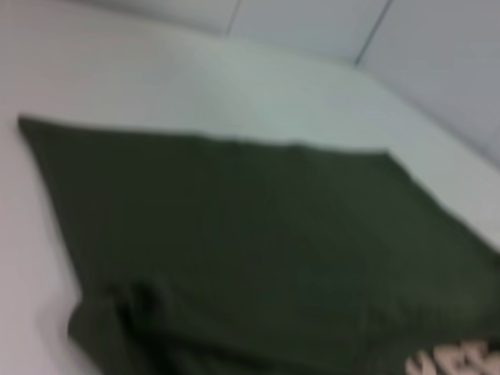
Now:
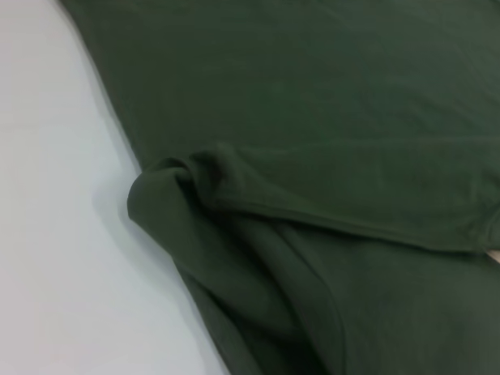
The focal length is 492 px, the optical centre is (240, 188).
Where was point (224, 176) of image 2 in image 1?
[156, 305]
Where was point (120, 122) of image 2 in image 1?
[67, 248]
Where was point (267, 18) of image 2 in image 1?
[201, 160]
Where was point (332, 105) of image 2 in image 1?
[251, 242]
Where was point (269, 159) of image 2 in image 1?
[195, 289]
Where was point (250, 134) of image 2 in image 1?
[181, 265]
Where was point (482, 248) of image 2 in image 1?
[368, 374]
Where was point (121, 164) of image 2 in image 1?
[65, 287]
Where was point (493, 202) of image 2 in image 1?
[377, 336]
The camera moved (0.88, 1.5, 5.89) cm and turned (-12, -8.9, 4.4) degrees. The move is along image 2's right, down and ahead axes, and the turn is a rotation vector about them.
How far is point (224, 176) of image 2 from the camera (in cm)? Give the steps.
Match in image 1: (156, 305)
Lens distortion: small
With the camera's turn undone = (156, 305) rotated by (12, 8.9, -4.4) degrees = (240, 202)
Shift in y = 202 - 176 = 26 px
Pixels from centre = 202 - 188 = 14 px
Depth = (focal length * move down - pixels from centre * move ahead) / shift = (492 * 1.5 - 14 * 5.89) / 26 = (738 - 82.46) / 26 = 655.54 / 26 = 25.2 cm
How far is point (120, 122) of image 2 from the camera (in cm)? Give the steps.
Match in image 1: (67, 248)
Lens distortion: small
With the camera's turn undone = (67, 248) rotated by (12, 8.9, -4.4) degrees = (151, 154)
Shift in y = 154 - 122 = 32 px
Pixels from centre = 154 - 188 = -34 px
Depth = (focal length * move down - pixels from centre * move ahead) / shift = (492 * 1.5 - (-34) * 5.89) / 32 = (738 - (-200.26)) / 32 = 938.26 / 32 = 29.3 cm
